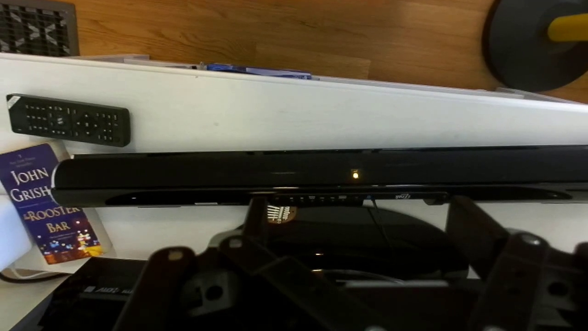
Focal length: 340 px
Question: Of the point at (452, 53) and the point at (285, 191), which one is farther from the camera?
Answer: point at (452, 53)

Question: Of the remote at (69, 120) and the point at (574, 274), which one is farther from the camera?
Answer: remote at (69, 120)

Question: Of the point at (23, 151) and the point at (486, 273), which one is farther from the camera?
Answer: point at (23, 151)

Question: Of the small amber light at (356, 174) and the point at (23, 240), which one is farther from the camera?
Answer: point at (23, 240)

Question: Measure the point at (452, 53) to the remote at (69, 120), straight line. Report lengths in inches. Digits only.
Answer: 39.7

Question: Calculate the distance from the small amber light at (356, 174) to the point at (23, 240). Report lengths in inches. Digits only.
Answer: 21.5

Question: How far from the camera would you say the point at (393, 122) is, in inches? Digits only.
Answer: 18.8

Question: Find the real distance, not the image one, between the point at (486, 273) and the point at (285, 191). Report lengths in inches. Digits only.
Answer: 12.2

